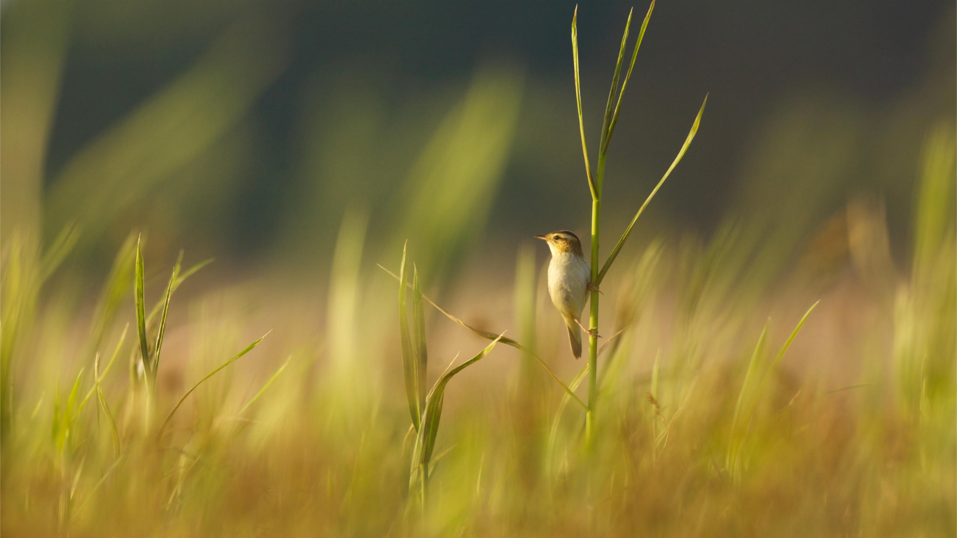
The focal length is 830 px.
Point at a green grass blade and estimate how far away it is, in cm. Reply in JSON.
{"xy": [498, 338], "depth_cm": 69.4}
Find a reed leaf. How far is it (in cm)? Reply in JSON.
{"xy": [579, 99], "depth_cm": 72.1}
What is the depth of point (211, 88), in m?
0.778
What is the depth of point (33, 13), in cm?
74.4
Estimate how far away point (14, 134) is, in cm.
70.0
